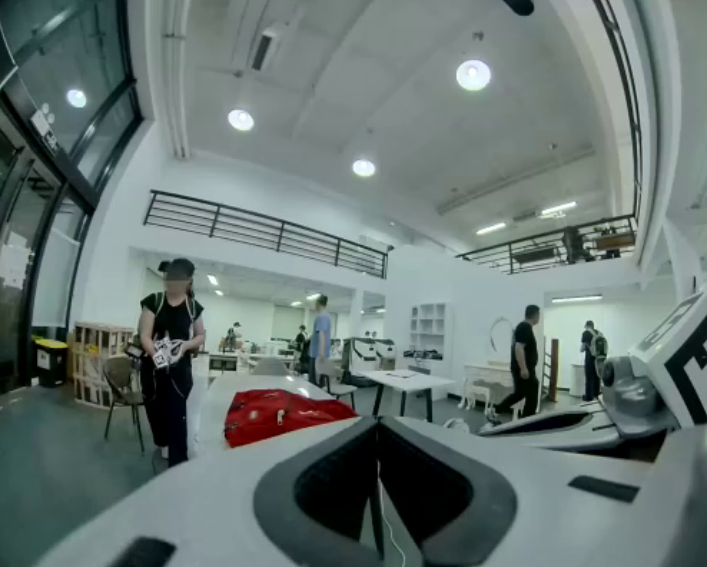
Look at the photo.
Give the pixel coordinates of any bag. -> (282,411)
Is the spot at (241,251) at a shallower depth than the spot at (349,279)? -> Yes.
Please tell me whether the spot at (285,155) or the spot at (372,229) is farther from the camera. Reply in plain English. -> The spot at (372,229) is more distant.
